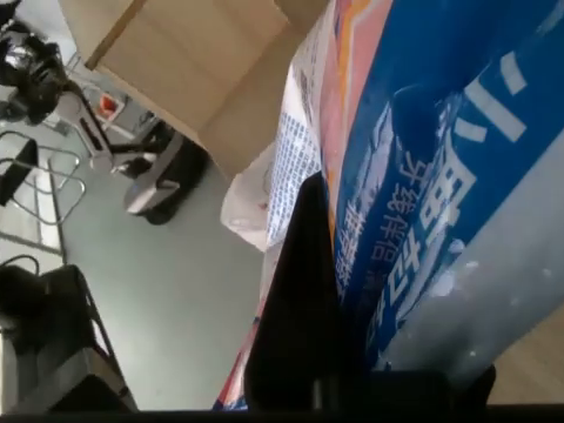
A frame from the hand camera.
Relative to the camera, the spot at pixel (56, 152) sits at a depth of 357.9 centimetres.
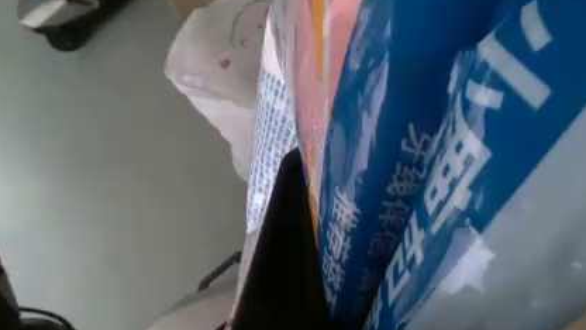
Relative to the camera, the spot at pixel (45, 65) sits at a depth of 204.0 centimetres.
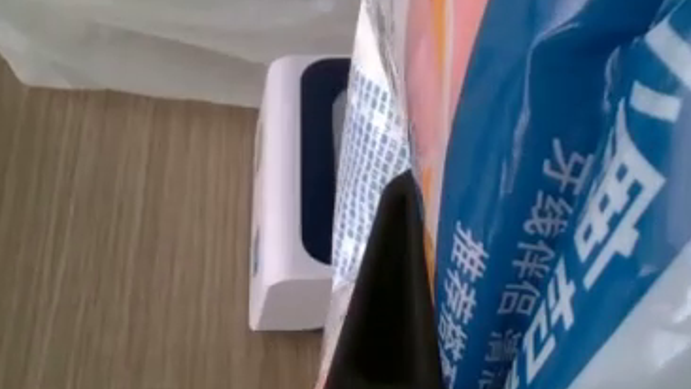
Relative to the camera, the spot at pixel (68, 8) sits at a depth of 24.1 centimetres.
